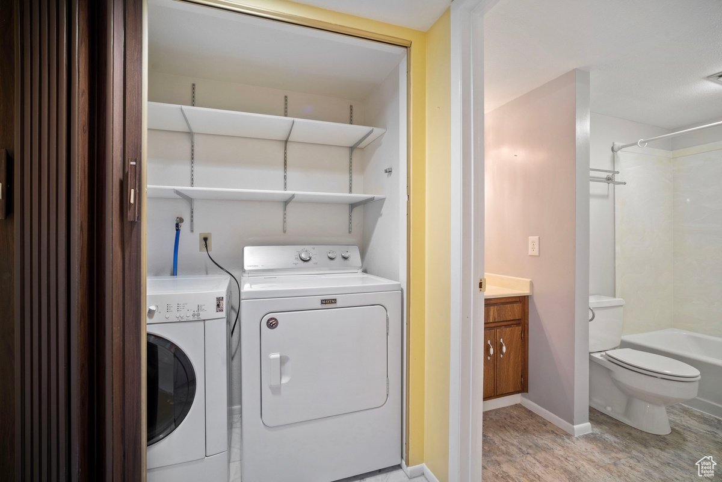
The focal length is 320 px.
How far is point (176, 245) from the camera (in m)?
1.94
